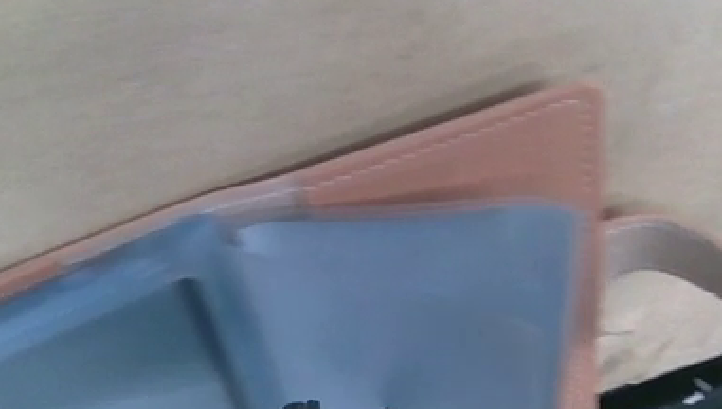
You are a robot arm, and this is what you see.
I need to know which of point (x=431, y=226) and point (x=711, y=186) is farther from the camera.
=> point (x=711, y=186)
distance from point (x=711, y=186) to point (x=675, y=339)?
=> approx. 5.7 cm
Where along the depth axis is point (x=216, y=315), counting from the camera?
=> approx. 14.9 cm
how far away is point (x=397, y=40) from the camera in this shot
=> approx. 14.3 cm
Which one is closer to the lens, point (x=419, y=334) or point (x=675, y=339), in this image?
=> point (x=419, y=334)
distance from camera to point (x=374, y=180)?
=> approx. 15.3 cm
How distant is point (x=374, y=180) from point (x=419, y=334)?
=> approx. 3.0 cm
